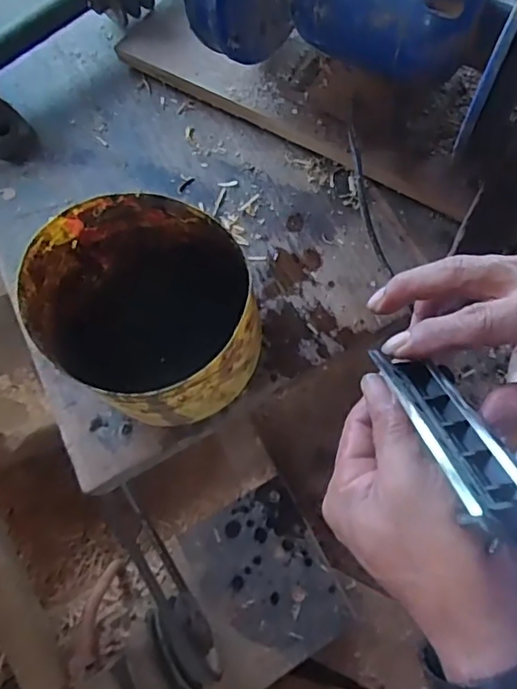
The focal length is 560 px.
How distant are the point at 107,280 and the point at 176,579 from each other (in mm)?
748

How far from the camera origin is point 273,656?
112.7 cm

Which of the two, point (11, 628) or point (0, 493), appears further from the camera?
point (0, 493)

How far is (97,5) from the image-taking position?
2.088ft

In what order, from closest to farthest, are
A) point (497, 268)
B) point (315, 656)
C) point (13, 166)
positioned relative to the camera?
1. point (497, 268)
2. point (13, 166)
3. point (315, 656)

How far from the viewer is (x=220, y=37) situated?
504mm

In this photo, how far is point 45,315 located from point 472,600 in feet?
1.19

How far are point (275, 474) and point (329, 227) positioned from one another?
0.79m

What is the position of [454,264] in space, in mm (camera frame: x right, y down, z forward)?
(108, -44, 299)

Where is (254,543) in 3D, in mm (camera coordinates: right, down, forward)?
(-3, 388, 1181)

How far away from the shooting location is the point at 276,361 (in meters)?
0.56

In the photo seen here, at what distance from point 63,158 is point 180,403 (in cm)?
36.7

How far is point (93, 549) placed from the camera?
1272 millimetres

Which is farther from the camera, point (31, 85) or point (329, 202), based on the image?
point (31, 85)

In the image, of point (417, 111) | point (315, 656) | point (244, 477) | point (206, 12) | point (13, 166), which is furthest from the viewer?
point (244, 477)

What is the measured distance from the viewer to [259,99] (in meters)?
0.60

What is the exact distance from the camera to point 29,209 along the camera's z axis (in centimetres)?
62.8

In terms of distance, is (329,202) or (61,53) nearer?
(329,202)

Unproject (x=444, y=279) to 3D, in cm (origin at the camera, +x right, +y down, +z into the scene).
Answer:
(10.2, -3.6, 30.0)

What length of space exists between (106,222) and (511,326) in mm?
334

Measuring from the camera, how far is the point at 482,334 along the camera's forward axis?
0.912ft

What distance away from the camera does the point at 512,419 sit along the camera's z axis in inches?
11.27

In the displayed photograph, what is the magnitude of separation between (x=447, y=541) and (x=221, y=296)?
0.38m
